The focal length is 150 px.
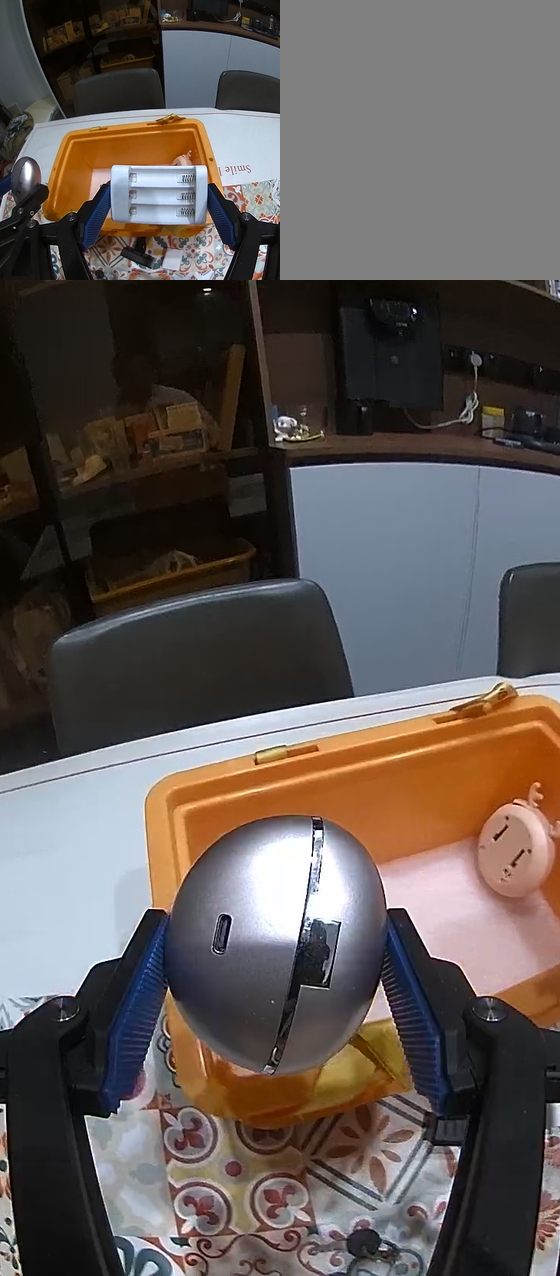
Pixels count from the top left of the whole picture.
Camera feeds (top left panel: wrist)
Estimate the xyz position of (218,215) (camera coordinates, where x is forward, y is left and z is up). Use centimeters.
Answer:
(7.5, -4.7, -4.6)

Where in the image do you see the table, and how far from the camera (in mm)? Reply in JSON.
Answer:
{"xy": [249, 135], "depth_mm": 405}

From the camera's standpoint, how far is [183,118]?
0.28 metres

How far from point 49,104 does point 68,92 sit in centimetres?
34.0

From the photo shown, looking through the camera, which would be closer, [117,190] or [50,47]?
[117,190]

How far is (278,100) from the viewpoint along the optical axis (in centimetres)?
42.9

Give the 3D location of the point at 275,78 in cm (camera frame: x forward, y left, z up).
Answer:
(40.5, -55.8, 27.4)

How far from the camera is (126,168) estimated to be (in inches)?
4.40

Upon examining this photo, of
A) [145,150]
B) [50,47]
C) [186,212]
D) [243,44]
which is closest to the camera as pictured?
[186,212]

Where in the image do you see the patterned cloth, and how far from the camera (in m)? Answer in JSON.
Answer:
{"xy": [276, 194], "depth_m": 0.263}

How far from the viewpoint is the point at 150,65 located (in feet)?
3.06

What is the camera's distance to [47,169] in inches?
17.69

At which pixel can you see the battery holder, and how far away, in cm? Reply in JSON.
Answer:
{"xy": [159, 194], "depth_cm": 11.0}

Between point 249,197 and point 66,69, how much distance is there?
55.72 inches

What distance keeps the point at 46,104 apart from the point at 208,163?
1.59m

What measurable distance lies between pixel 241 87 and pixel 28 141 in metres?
0.94

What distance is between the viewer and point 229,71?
439 millimetres

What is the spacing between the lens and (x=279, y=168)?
30.7 cm

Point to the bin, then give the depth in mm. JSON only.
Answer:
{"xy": [129, 135], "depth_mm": 301}

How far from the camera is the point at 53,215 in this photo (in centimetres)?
20.0

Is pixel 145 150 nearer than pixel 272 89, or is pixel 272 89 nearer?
pixel 145 150
